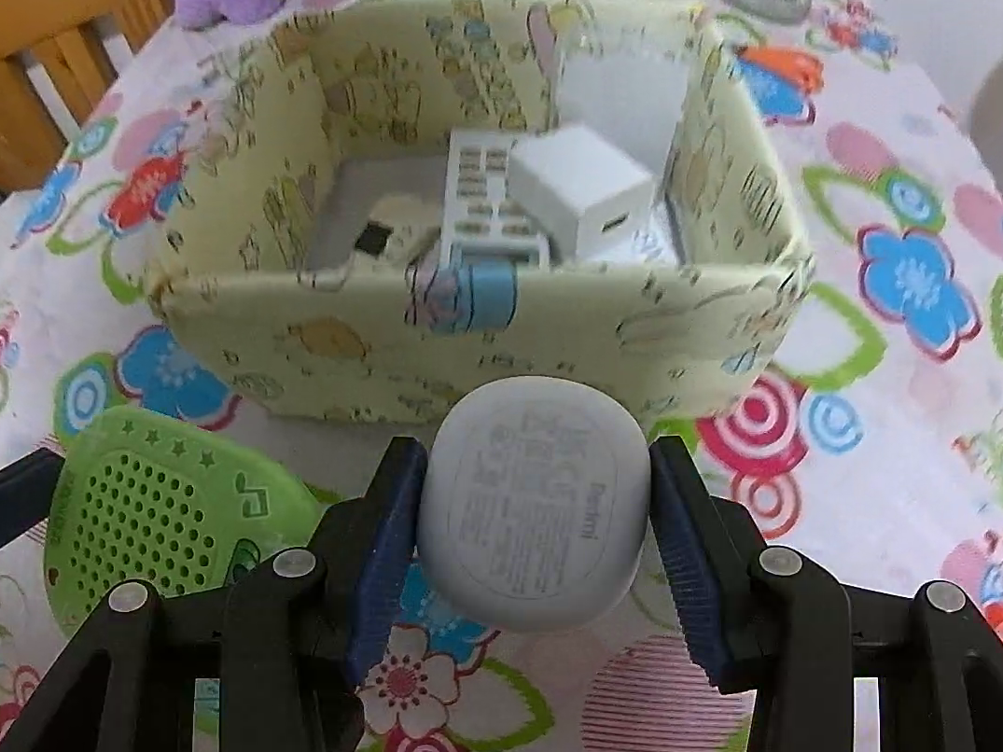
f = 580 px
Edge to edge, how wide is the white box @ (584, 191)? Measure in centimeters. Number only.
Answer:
5.3
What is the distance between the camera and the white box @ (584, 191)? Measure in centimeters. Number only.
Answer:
20.4
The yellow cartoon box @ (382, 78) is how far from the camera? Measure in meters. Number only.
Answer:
0.247
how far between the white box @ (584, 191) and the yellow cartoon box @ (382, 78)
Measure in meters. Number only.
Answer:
0.119
